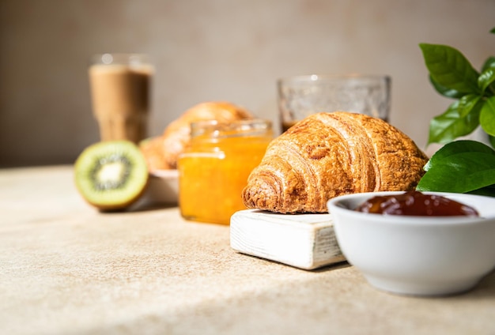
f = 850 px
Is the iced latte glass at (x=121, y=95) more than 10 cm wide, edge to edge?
No

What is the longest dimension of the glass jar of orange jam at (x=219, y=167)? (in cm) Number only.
8.2

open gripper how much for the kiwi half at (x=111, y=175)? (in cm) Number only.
5.7

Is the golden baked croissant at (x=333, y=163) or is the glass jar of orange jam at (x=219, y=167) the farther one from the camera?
glass jar of orange jam

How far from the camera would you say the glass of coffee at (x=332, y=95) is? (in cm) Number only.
67.0

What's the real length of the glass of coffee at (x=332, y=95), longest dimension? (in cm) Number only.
8.8

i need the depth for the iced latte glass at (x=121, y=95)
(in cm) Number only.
95.8

